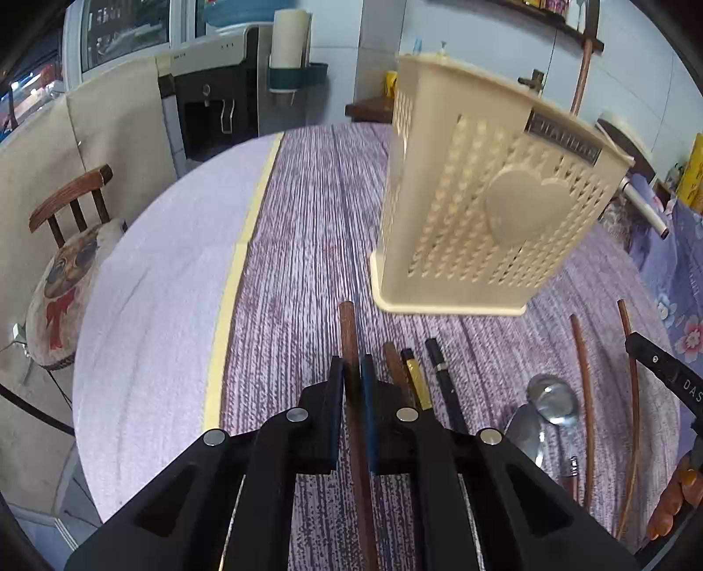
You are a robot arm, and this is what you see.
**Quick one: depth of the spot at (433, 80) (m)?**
0.07

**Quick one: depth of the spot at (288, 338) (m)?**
0.16

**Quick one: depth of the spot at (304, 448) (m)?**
0.06

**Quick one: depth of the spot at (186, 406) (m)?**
0.13

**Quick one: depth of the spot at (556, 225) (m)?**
0.12

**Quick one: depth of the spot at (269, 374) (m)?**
0.15

